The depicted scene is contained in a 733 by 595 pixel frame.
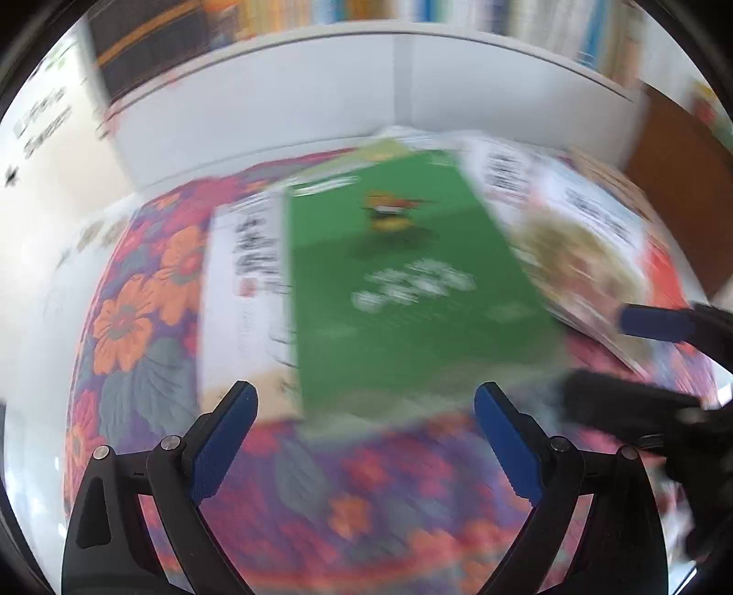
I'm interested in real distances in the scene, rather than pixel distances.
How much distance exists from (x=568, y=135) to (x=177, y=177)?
2.409 ft

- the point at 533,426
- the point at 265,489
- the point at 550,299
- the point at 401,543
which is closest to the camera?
the point at 533,426

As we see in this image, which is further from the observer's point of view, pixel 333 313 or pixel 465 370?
pixel 333 313

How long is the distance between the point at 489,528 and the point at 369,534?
0.245ft

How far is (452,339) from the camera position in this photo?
166 mm

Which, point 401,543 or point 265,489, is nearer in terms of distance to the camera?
point 401,543

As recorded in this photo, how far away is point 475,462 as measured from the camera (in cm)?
14.5

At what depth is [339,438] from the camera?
0.522ft

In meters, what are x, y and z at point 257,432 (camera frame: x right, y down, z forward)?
(-0.069, 0.082, 0.161)

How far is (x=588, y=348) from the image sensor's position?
176mm

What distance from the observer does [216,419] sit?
0.243 feet

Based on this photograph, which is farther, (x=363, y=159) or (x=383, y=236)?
(x=363, y=159)

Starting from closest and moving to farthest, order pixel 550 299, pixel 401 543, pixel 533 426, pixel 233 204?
pixel 533 426
pixel 401 543
pixel 550 299
pixel 233 204

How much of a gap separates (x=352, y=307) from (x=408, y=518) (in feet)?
0.460

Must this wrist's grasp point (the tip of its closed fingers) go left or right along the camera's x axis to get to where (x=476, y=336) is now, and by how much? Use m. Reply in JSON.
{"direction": "right", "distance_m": 0.069}

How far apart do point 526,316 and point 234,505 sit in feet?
0.744

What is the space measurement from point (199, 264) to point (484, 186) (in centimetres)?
29.2

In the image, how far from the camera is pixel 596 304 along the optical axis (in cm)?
18.1

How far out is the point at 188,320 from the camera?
0.207 m

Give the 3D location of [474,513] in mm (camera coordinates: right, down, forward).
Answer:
(67, 126, 127)

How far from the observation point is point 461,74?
0.977 feet

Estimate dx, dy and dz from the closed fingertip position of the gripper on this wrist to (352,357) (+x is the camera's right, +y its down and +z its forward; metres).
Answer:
(-0.007, -0.002, 0.045)

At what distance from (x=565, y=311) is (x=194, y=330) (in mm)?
298

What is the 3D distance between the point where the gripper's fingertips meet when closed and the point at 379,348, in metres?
0.045

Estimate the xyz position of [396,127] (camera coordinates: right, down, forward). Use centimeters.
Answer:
(5.1, -28.3, 37.9)

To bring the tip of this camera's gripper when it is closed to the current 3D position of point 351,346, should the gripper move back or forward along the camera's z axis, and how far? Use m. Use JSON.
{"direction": "forward", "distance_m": 0.048}

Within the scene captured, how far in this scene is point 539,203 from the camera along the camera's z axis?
0.233m
